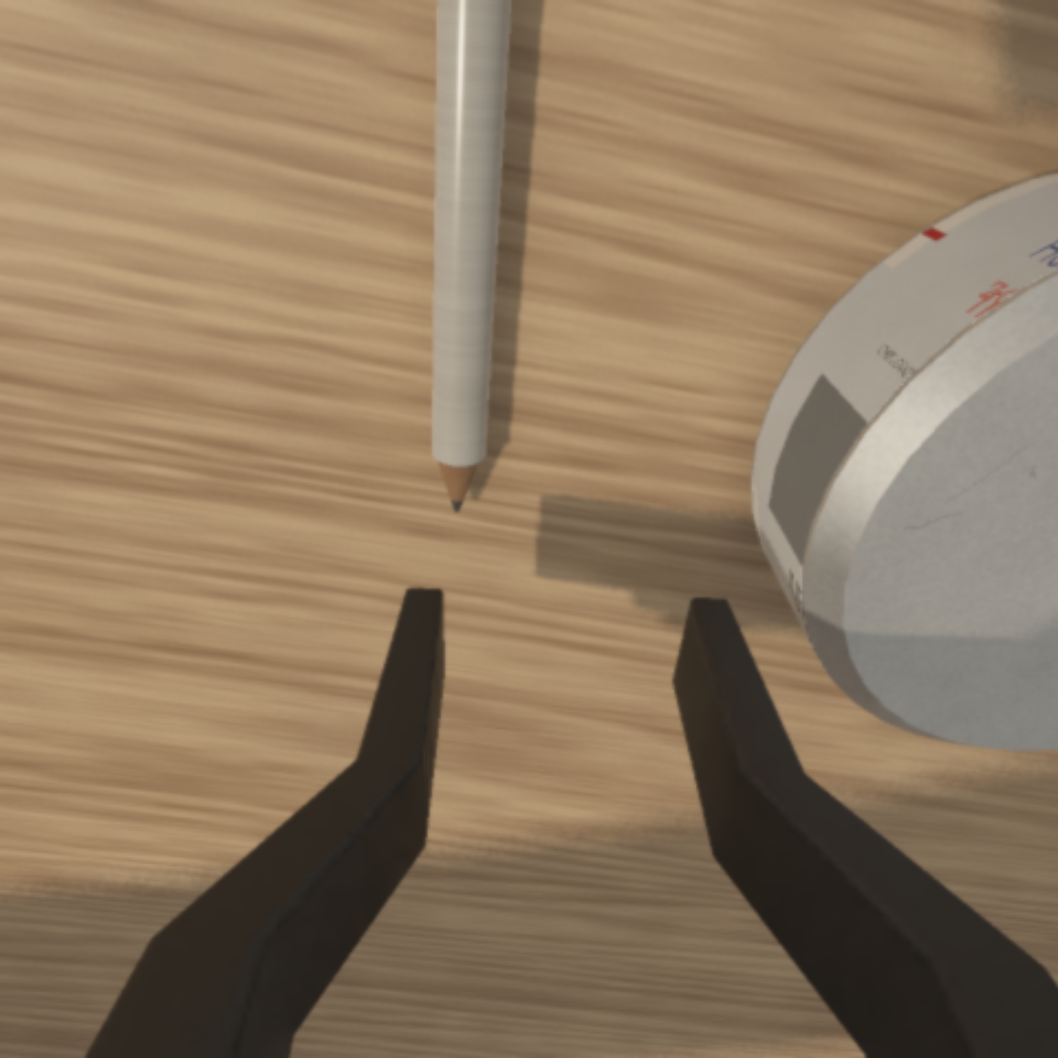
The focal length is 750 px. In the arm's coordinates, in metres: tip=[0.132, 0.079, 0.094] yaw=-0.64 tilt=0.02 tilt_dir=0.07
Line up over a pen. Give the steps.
Pen: pixel (466, 228)
Spot straight below the gripper: (551, 527)
Offset right in the image ≈ -0.016 m
Offset up in the image ≈ 0.054 m
Image right, in the arm's axes = (cos(yaw), sin(yaw)) = (cos(-0.64), sin(-0.64)) = (0.802, -0.597)
Image up, in the arm's axes = (-sin(yaw), cos(yaw)) = (0.597, 0.802)
Move = offset right · image right + offset up · image up = -0.016 · (0.802, -0.597) + 0.054 · (0.597, 0.802) = (0.019, 0.053) m
Target = tip + move = (0.132, 0.079) + (0.019, 0.053) = (0.151, 0.132) m
Distance to move = √(0.019² + 0.053²) = 0.056 m
Lined up to begin with (within 0.02 m)? 0.056 ≥ 0.02, so no
